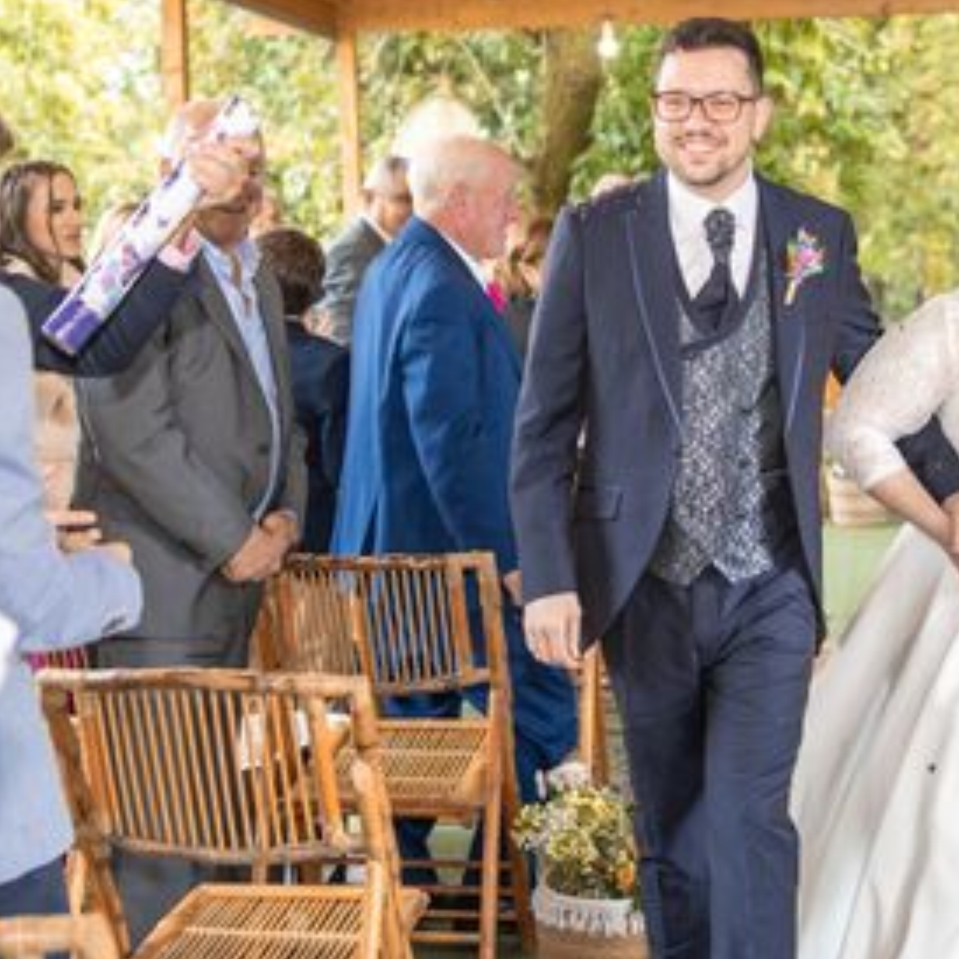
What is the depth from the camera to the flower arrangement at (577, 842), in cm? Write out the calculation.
Edge pixels: (572, 765), (572, 897)
Physical size across the view ~ 29.8 cm
Size in pixels = 897 - 765 = 132 px
Focal length ~ 1910 px
Distance from the camera = focal length * physical size / size in pixels = 1910 * 29.8 / 132 = 431.2 cm
